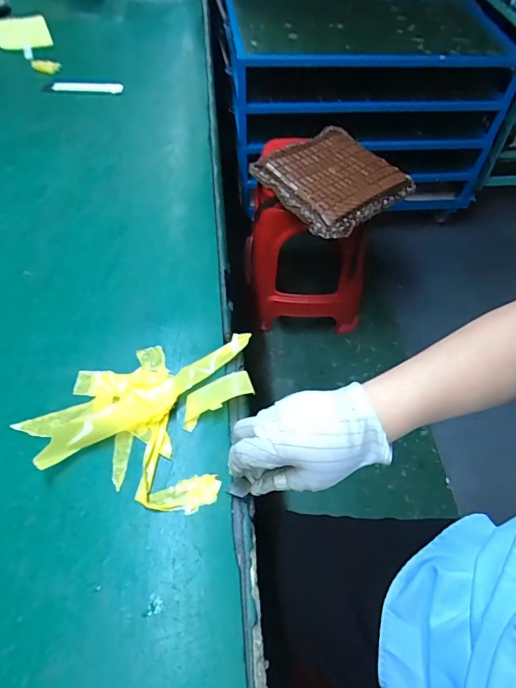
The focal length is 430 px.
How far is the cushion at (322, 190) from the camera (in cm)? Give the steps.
Edge pixels: (262, 155), (347, 237)
Physical size: about 29.2 cm
Size in pixels = sqrt((347 - 262)^2 + (237 - 155)^2) = 118 px
Depth = focal length * physical size / size in pixels = 430 * 29.2 / 118 = 106.4 cm
